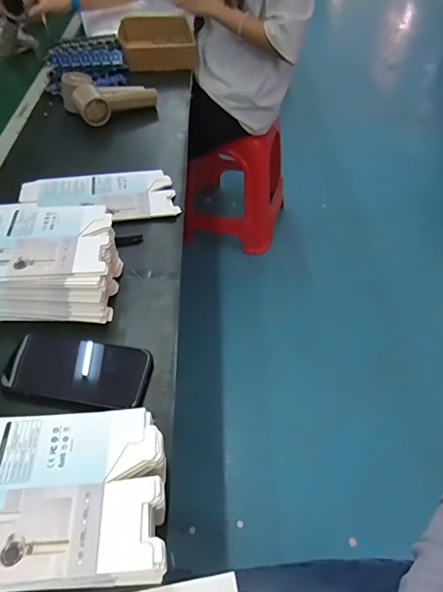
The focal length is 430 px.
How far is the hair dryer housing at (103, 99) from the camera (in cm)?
82.6
